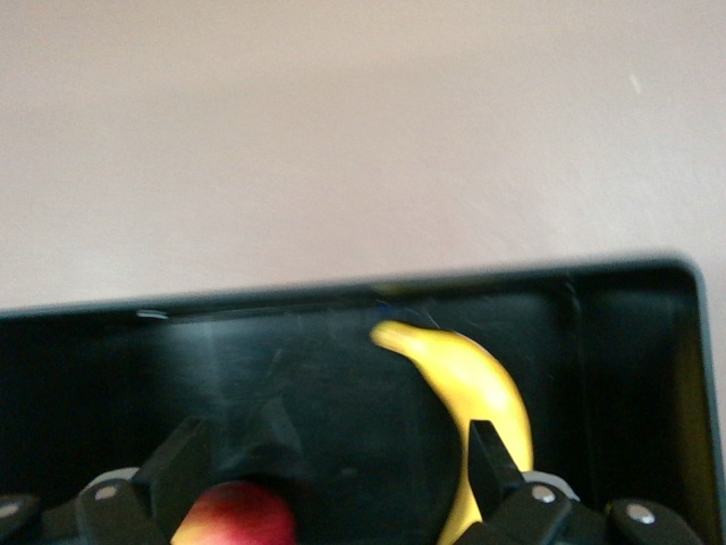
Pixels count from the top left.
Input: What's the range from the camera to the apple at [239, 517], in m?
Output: Around 0.231 m.
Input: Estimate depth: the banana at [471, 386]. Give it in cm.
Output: 24.7 cm, roughly.
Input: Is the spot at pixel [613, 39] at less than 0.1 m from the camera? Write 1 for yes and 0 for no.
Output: 0
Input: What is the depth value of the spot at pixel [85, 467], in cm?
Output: Approximately 25.5 cm.
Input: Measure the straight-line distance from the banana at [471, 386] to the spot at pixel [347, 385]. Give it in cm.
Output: approx 7.9 cm
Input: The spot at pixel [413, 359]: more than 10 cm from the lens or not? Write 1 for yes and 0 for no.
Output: 1
